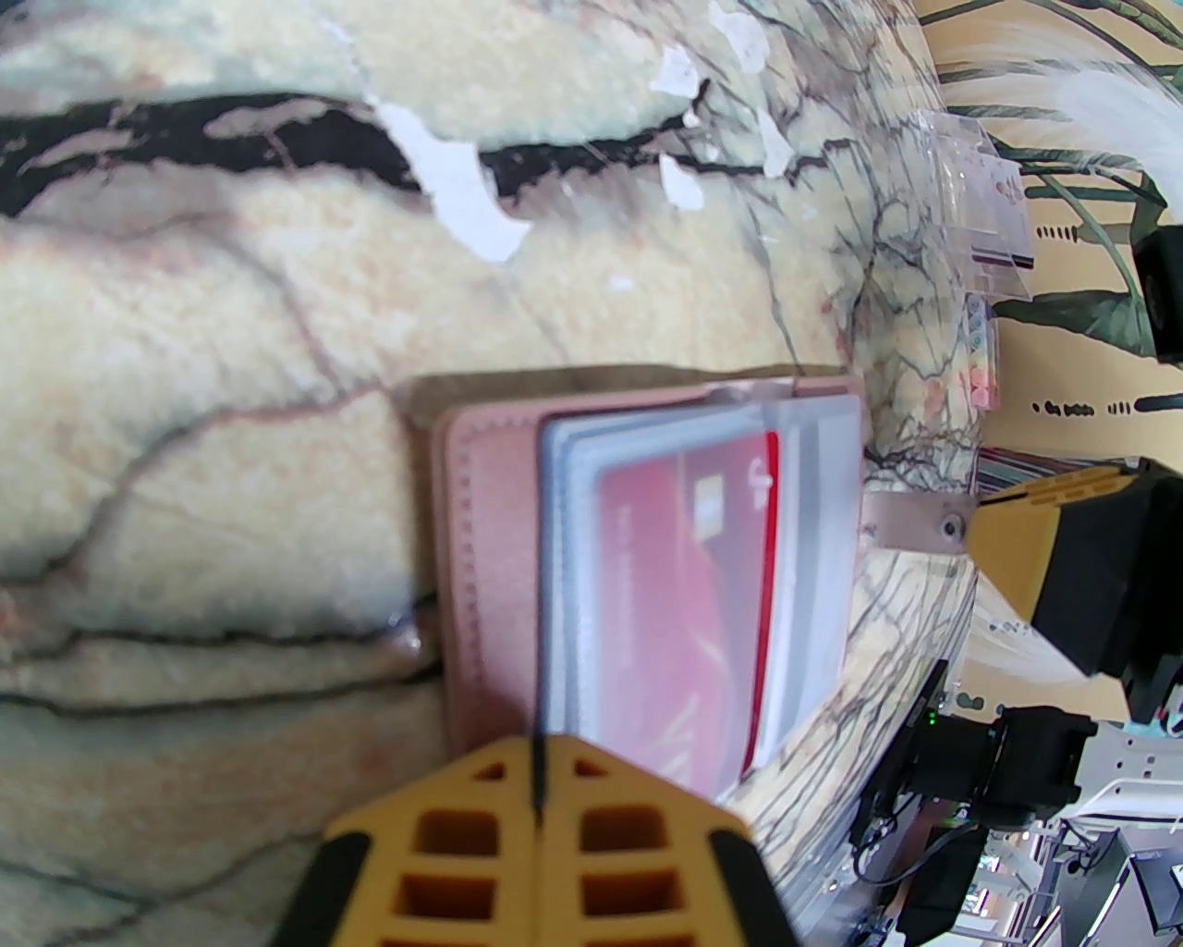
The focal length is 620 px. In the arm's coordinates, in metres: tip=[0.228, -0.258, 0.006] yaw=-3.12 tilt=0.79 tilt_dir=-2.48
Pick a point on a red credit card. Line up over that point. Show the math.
Red credit card: pixel (688, 524)
Where the gripper would land: (496, 735)
Error right in the picture: about 0.032 m
Error up in the picture: about 0.033 m
Picture right, in the arm's axes = (cos(yaw), sin(yaw)) = (cos(-3.12), sin(-3.12)) = (-1.000, -0.022)
Picture up, in the arm's axes = (-sin(yaw), cos(yaw)) = (0.022, -1.000)
Move = error right * picture right + error up * picture up = 0.032 * (-1.000, -0.022) + 0.033 * (0.022, -1.000) = (-0.031, -0.034) m
Goal = tip + move = (0.228, -0.258) + (-0.031, -0.034) = (0.197, -0.292) m
Distance to move = sqrt((-0.031)^2 + (-0.034)^2) = 0.046 m
Lined up before moving (within 0.02 m)? 0.046 >= 0.02, so no
